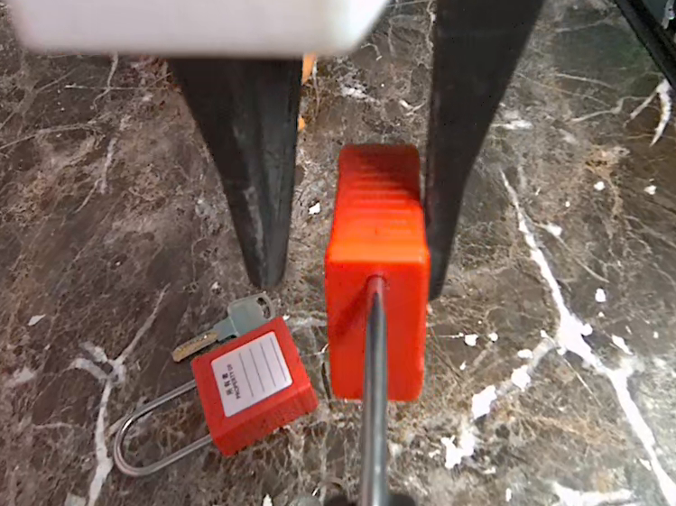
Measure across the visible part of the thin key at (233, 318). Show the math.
Real size ≈ 4.7 cm
Edge pixels: (178, 345), (268, 303)
Apparent size = √((268 − 178)² + (345 − 303)²) = 99 px
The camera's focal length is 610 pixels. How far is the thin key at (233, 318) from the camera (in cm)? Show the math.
Distance from the camera = focal length × real size / apparent size = 610 × 4.7 / 99 = 29.0 cm
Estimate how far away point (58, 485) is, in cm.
26.5
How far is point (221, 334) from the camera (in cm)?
30.2
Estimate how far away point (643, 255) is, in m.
0.304
